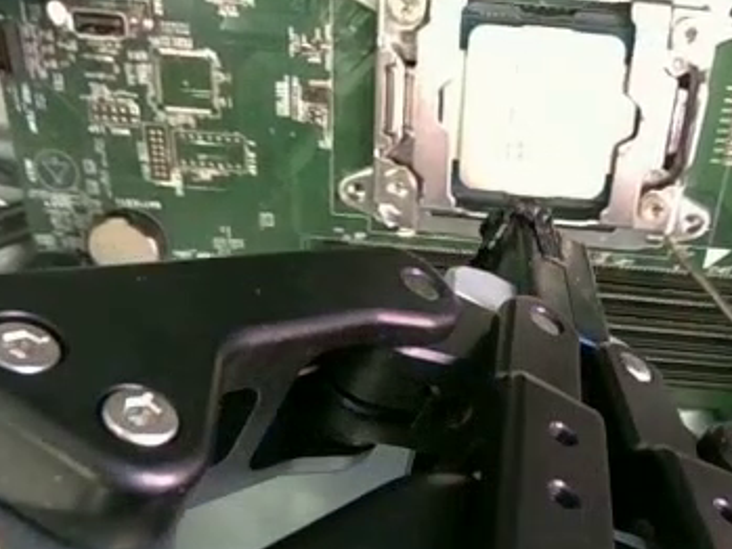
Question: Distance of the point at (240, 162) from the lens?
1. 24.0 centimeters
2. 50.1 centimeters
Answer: 1

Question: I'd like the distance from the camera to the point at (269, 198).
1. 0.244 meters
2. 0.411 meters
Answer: 1

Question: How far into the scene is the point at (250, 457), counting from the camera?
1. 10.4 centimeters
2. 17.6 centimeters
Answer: 1

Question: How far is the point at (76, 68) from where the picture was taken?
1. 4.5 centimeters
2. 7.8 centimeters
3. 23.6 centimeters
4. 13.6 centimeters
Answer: 3

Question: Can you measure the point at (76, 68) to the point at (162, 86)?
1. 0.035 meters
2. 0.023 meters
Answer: 2

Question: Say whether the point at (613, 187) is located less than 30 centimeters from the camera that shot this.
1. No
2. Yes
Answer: 2

